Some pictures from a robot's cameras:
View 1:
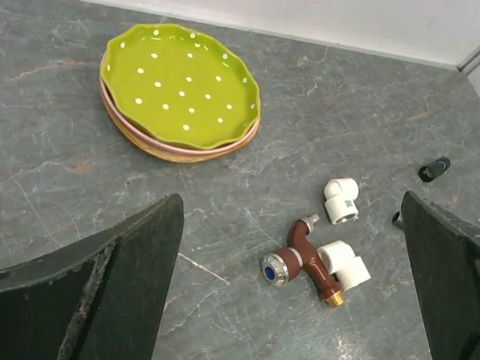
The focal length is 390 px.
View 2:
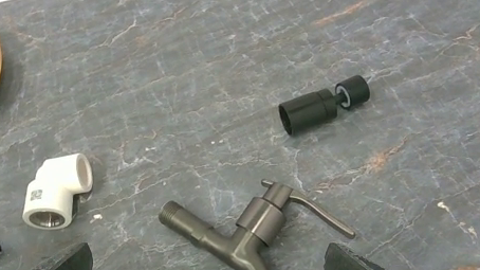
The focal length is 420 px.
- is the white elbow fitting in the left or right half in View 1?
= right
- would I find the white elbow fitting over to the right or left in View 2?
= left
